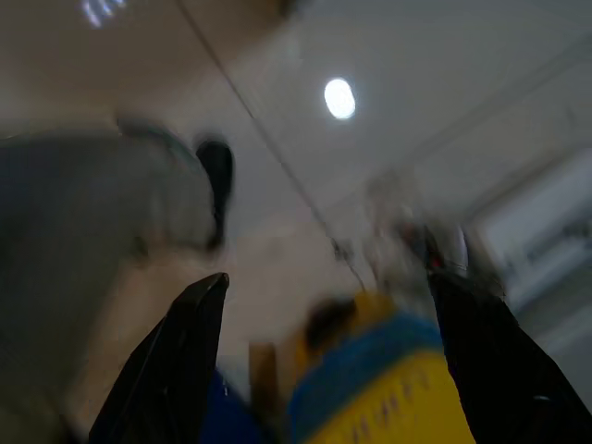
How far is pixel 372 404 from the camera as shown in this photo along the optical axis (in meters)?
0.396

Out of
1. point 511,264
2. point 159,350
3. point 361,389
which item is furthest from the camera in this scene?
point 511,264

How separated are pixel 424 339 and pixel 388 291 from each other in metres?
0.211

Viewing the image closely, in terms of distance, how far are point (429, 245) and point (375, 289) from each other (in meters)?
0.121

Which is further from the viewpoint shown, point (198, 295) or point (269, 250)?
point (269, 250)

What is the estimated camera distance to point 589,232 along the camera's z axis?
55.3 centimetres

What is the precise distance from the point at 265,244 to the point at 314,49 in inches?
12.69

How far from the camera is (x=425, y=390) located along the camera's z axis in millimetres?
395

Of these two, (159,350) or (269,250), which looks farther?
(269,250)

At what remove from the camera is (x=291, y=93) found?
594 millimetres

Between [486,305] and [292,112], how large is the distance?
54.8cm

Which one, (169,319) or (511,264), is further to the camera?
(511,264)

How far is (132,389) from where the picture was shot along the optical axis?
70 mm

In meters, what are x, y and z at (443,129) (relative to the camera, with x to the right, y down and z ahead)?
(0.243, -0.144, 0.614)

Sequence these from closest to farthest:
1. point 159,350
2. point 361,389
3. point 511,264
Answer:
point 159,350 < point 361,389 < point 511,264

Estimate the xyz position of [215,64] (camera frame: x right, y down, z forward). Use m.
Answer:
(-0.125, -0.239, 0.582)

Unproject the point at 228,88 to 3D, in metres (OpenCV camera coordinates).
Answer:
(-0.107, -0.203, 0.589)

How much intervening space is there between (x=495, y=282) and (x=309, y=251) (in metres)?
0.290

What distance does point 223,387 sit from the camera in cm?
65.2

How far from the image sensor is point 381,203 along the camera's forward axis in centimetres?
62.1

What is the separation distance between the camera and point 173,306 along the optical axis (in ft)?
0.296

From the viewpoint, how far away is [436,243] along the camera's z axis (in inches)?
23.18

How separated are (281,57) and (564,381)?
590 mm
